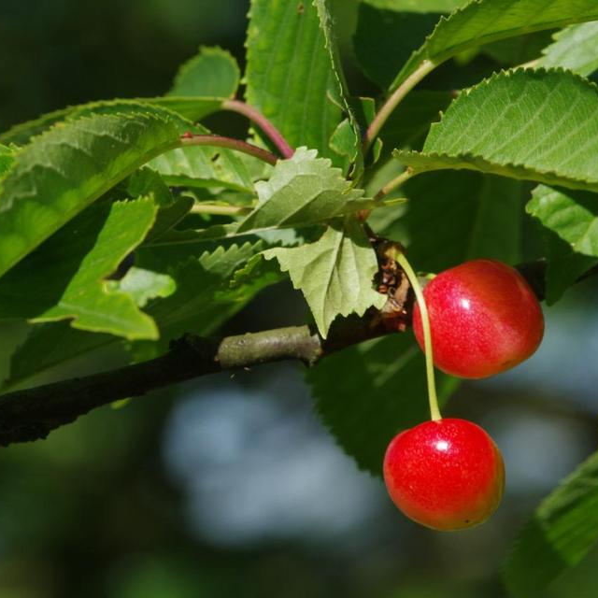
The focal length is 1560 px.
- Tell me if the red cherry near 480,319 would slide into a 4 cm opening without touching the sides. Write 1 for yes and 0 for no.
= 1
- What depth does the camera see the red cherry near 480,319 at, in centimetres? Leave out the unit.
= 26.2
